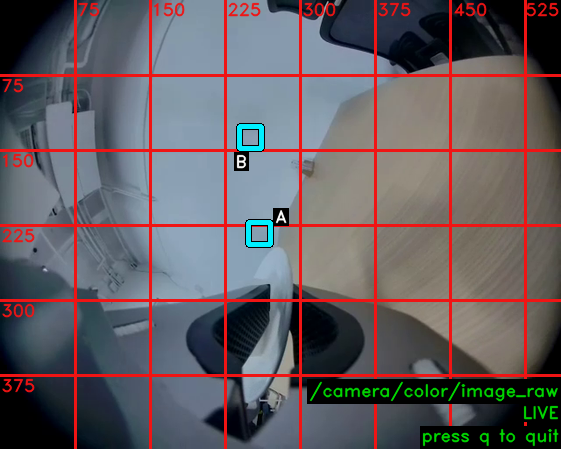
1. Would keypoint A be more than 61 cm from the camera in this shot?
Yes.
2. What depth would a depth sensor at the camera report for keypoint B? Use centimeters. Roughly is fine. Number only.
67
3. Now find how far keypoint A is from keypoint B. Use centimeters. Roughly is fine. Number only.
71
